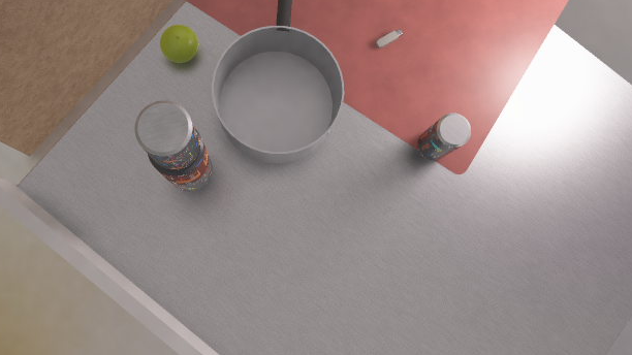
### distance camera the pot at (278, 82)
A rough figure will do.
118 cm

### distance camera the can at (167, 134)
A rough figure will do.
81 cm

### distance camera the surface at (158, 9)
A rough figure will do.
206 cm

### distance camera the surface at (518, 88)
A rough figure will do.
122 cm

### distance camera the surface at (265, 281)
A rough figure will do.
114 cm

### distance camera the surface at (187, 53)
A rough figure will do.
113 cm

